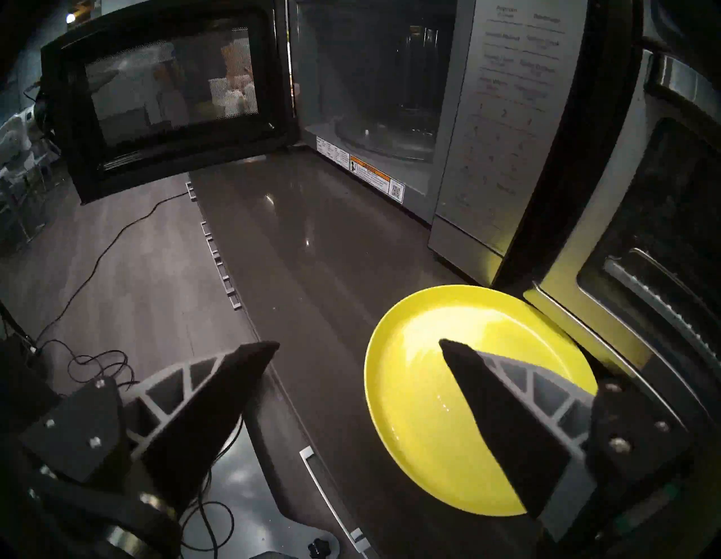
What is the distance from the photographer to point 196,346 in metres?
1.164

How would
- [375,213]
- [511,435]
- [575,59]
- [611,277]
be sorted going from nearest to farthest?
[511,435], [575,59], [611,277], [375,213]

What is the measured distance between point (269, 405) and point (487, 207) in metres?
1.025

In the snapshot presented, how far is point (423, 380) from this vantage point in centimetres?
20.8

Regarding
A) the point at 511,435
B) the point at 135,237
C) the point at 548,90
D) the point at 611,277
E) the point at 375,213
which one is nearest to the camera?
the point at 511,435

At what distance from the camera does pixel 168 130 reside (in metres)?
0.421

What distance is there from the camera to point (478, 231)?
9.59 inches

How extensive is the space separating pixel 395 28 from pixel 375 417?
2.286 feet

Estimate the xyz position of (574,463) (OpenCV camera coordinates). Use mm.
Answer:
(46, 41, 46)

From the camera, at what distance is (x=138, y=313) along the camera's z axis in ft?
4.232

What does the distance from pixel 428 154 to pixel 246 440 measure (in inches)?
38.29

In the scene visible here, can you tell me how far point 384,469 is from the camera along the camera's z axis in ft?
0.539

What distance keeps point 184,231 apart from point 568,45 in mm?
2149

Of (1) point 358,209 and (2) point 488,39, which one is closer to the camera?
(2) point 488,39

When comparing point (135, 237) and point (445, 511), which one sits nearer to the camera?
point (445, 511)

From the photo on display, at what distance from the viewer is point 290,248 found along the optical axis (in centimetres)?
32.7

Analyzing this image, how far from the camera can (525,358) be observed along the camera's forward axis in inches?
8.68

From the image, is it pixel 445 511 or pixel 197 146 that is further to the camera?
pixel 197 146

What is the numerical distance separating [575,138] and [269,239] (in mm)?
318

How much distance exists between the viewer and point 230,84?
43.2 cm

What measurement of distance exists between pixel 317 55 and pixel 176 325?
1299 millimetres

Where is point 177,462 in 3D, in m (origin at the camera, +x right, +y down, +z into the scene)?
(-0.045, 0.048, 0.059)

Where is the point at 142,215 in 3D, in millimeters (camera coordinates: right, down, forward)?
(-1705, -457, 1974)
